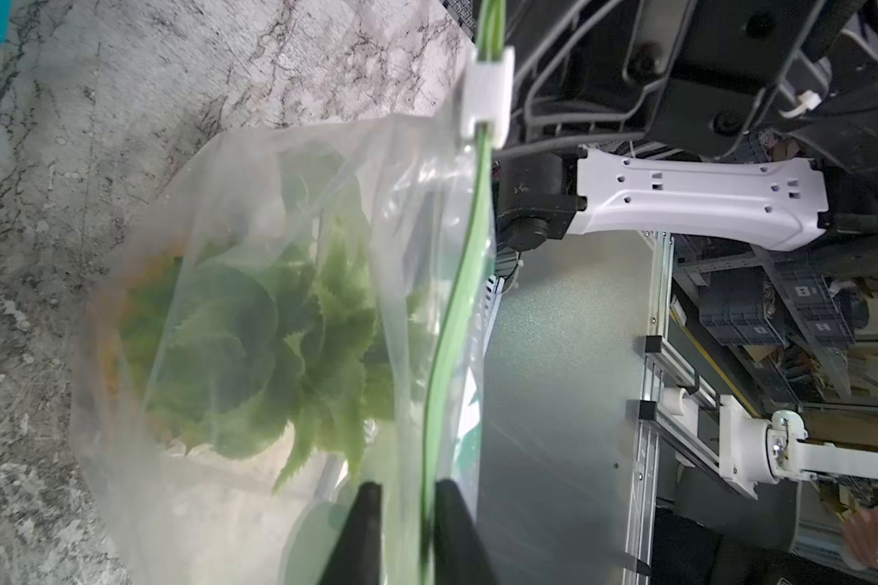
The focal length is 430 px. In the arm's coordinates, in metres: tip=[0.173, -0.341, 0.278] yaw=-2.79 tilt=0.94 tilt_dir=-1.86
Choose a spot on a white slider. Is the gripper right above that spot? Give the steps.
White slider: pixel (486, 89)
Going straight down, the gripper lands at: (159, 412)
Error right in the picture ≈ -0.011 m (measured parallel to the ground, though from here the point appears right of the landing spot)
Error up in the picture ≈ 0.071 m
Picture right, in the arm's axes = (cos(yaw), sin(yaw)) = (cos(-2.79), sin(-2.79)) = (-0.939, -0.344)
Picture up, in the arm's axes = (-sin(yaw), cos(yaw)) = (0.344, -0.939)
Move = error right * picture right + error up * picture up = -0.011 * (-0.939, -0.344) + 0.071 * (0.344, -0.939) = (0.035, -0.063) m
Target = tip + move = (0.173, -0.341) + (0.035, -0.063) = (0.208, -0.404) m
Length of the move = sqrt(0.035^2 + (-0.063)^2) = 0.072 m
Lined up (within 0.02 m)? 0.072 >= 0.02, so no
